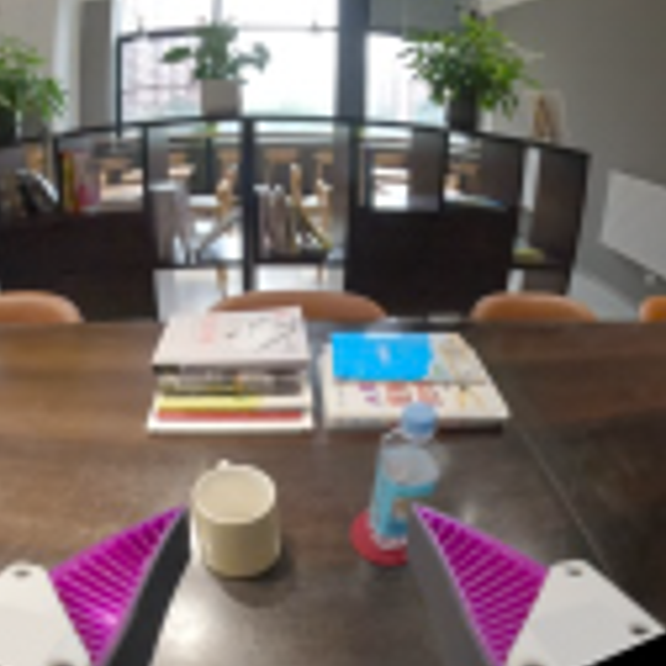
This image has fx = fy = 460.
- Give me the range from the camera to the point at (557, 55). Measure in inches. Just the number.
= 152.7
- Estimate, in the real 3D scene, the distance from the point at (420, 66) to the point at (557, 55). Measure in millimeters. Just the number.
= 3539
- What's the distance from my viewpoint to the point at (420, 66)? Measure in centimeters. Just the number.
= 172.3
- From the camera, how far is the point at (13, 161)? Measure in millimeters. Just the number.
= 1589
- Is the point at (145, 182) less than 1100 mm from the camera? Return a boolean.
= false
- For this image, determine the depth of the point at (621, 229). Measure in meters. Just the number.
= 3.441
